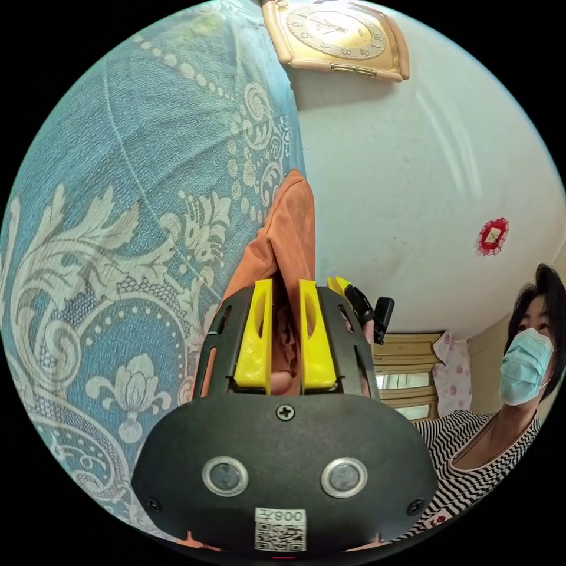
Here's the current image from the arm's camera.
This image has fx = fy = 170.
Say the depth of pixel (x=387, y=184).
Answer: Around 55.6 cm.
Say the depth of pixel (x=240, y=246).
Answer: Around 20.6 cm.
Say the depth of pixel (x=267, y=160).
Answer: Around 24.6 cm.
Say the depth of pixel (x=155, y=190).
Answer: Around 8.0 cm.
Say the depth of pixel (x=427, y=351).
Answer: Around 158.7 cm.
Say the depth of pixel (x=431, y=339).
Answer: Around 162.5 cm.
